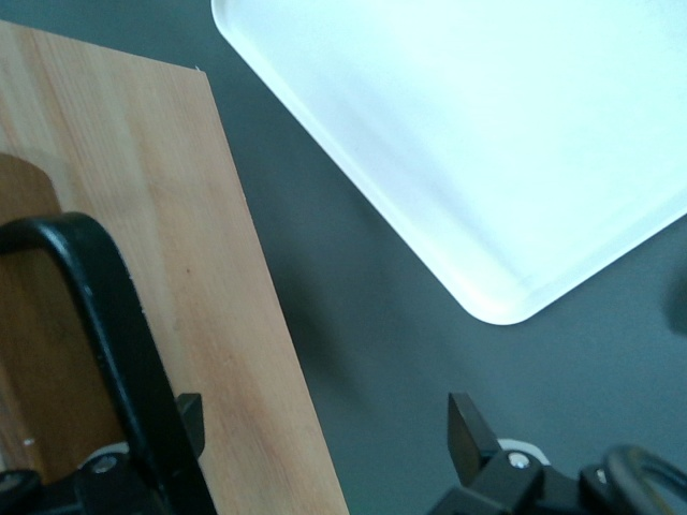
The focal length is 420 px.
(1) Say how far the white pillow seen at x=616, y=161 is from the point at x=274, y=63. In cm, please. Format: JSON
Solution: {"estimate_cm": null}
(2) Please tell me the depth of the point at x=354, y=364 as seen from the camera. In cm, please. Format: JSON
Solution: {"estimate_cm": 40.1}
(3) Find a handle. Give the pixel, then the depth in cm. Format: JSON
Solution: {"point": [107, 321], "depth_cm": 9.9}
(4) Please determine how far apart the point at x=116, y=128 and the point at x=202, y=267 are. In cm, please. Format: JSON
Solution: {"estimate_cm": 6.6}
